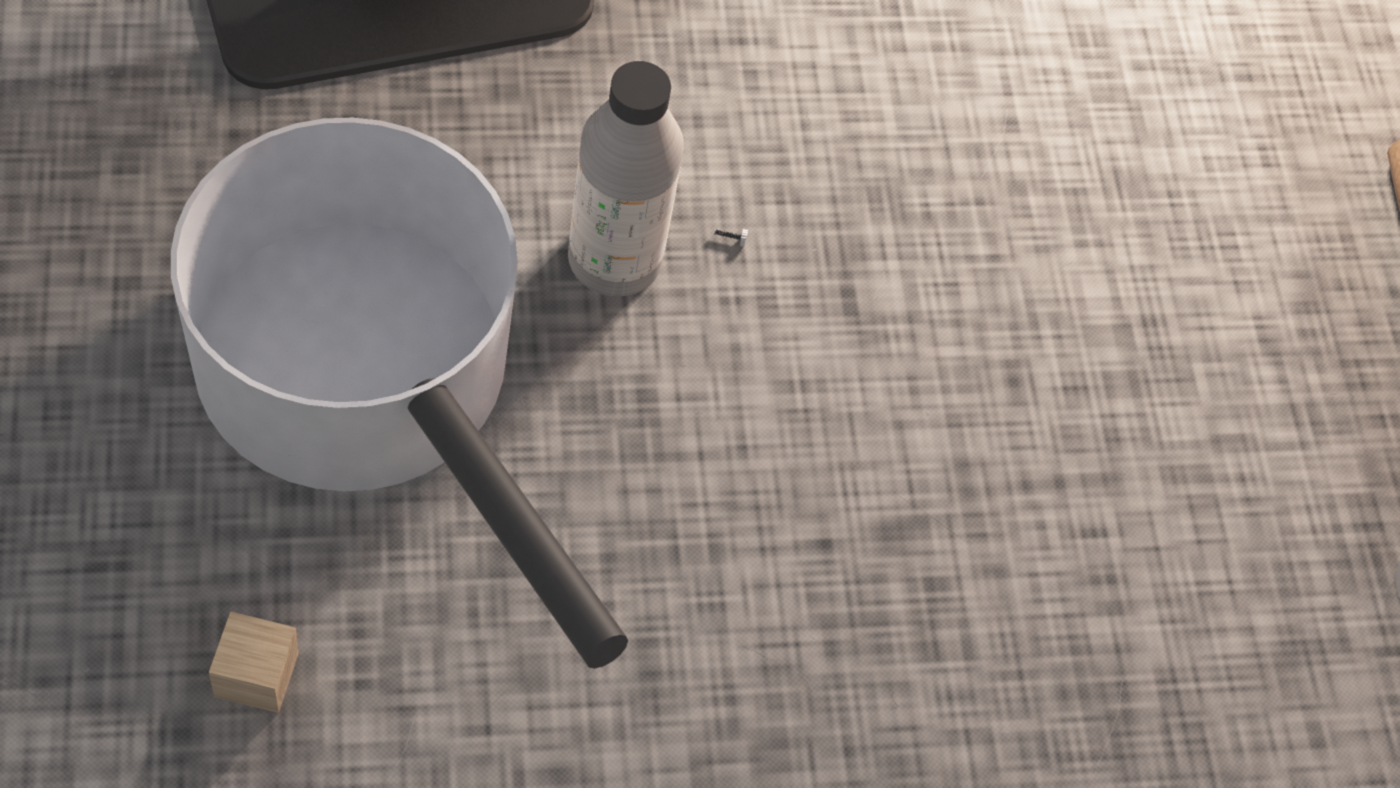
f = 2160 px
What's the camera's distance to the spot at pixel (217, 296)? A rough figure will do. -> 116 cm
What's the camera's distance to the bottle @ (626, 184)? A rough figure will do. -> 110 cm
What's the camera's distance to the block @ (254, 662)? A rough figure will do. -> 103 cm
